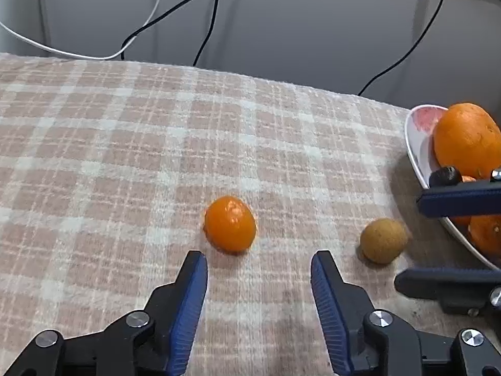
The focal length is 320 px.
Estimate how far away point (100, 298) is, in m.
0.125
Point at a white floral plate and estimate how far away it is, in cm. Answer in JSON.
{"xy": [420, 123], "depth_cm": 24.2}
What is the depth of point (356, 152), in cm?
23.7
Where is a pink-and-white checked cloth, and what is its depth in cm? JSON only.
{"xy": [59, 192], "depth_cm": 15.3}
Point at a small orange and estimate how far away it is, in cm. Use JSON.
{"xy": [230, 225], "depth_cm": 15.0}
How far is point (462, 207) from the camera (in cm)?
13.9
